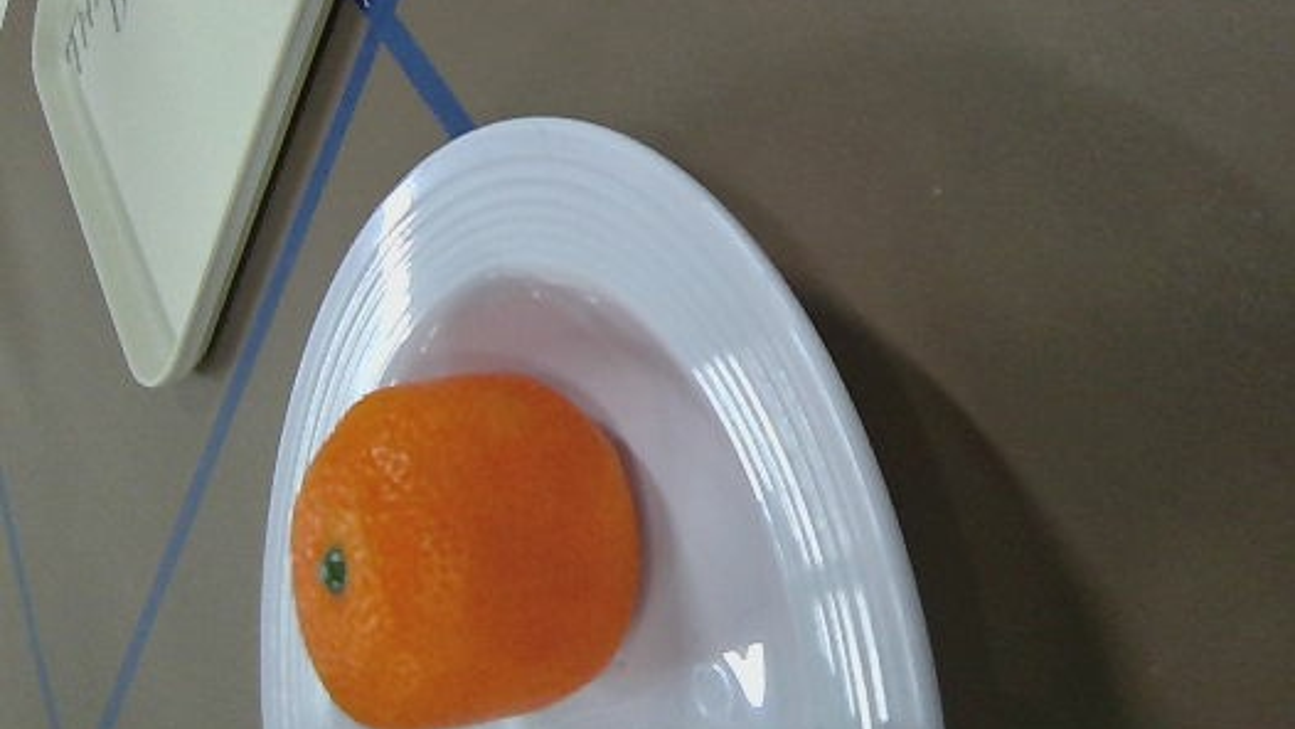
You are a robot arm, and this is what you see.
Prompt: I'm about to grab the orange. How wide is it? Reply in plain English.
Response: Around 60mm, I'd say.

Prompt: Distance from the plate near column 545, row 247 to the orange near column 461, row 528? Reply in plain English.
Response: Close to 51mm.

